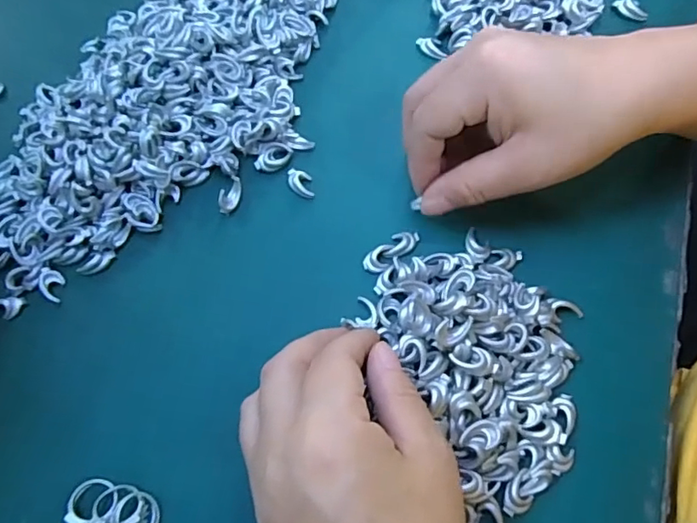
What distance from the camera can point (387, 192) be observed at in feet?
1.01

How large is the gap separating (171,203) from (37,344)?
0.10 m

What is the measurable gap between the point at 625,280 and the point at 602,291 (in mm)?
13

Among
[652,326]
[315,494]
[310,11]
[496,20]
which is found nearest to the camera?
[315,494]

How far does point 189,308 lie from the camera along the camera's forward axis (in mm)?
290

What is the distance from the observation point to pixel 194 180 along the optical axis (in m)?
0.32

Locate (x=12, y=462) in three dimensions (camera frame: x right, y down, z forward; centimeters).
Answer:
(-16.4, 9.8, 26.5)

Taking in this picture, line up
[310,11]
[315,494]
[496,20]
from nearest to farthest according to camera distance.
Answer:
1. [315,494]
2. [496,20]
3. [310,11]

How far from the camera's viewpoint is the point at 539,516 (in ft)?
0.77

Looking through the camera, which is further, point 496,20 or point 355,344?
point 496,20

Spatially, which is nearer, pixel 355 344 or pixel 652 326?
pixel 355 344

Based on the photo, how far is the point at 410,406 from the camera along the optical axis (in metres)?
0.22

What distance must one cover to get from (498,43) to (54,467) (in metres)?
0.28

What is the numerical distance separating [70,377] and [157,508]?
0.08 metres

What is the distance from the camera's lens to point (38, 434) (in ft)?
0.88

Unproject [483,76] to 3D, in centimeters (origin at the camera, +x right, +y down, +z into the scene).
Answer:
(5.7, -7.7, 22.6)

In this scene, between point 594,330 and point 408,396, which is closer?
point 408,396

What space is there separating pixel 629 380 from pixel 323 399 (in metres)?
0.15

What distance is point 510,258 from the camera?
276 mm

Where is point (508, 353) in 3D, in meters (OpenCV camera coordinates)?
(0.075, 0.043, 0.253)

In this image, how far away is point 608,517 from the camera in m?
0.23

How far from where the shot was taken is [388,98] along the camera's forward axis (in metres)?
0.33

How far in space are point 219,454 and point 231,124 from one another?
7.15 inches
